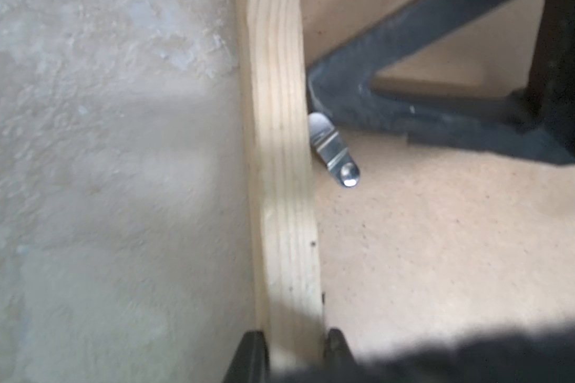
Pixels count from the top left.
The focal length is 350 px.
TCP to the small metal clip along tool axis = 3.5 centimetres
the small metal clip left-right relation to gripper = right
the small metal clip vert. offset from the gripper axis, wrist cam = 4.3 centimetres up
